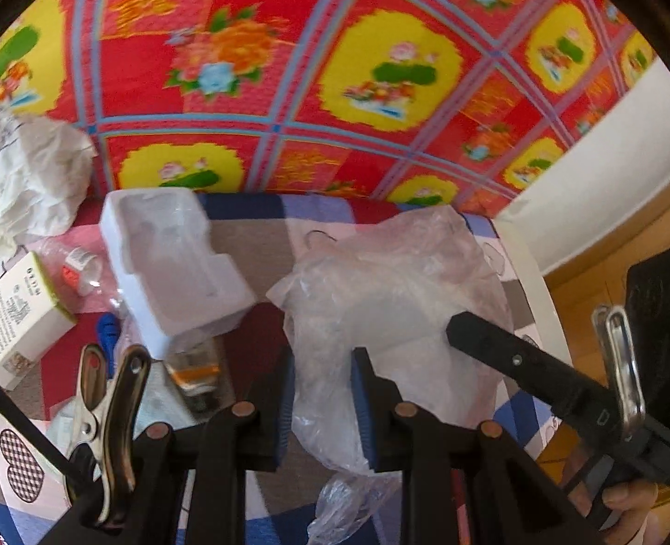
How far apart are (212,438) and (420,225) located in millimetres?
152

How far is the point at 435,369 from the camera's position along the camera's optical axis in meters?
0.14

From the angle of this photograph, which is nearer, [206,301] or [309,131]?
[206,301]

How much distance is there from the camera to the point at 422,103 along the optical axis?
217mm

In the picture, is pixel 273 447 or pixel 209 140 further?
pixel 209 140

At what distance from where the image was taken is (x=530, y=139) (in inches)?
11.06

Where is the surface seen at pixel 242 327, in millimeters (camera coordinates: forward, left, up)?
(197, 67, -40)

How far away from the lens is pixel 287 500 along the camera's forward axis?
5.84 inches

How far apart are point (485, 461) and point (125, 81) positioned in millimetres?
251

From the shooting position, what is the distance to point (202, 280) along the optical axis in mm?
165

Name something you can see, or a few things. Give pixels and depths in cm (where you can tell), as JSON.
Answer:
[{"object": "white foam packing insert", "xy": [170, 262], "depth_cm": 16.3}, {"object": "white-and-green box", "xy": [12, 322]}, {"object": "red floral mat", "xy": [378, 82], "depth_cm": 18.8}, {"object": "small glass bottle", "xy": [197, 373]}, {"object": "small packet", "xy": [77, 267], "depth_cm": 13.2}]

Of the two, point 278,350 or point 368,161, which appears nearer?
point 278,350

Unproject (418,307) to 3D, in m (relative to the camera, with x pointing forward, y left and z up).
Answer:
(0.146, -0.044, -0.018)

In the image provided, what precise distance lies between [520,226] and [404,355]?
25.19 inches

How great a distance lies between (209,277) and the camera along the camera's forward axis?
0.552ft

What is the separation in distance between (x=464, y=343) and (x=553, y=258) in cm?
156.6

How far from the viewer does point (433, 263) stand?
162mm

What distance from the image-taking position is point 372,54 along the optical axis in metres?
0.16
